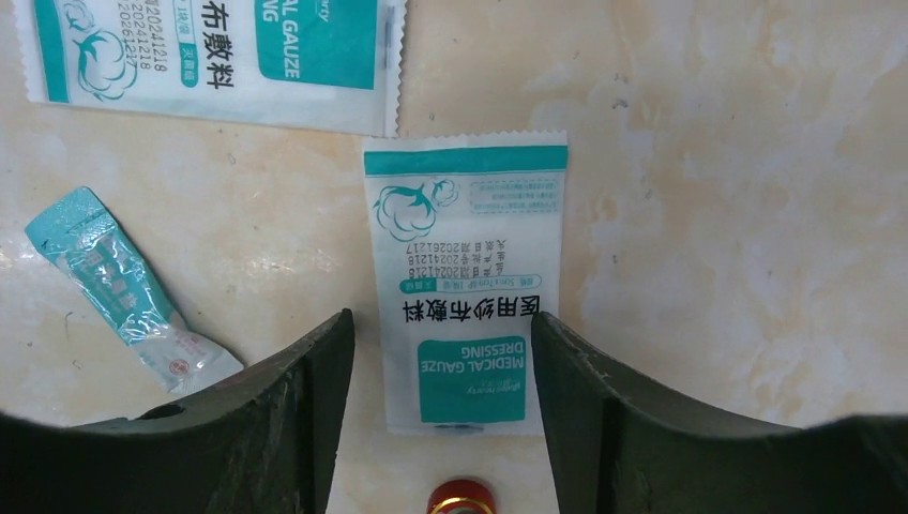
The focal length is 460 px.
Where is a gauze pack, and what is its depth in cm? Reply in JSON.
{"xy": [465, 192], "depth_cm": 13.9}
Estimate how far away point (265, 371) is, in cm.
9.6
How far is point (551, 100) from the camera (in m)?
0.132
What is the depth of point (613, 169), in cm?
13.8
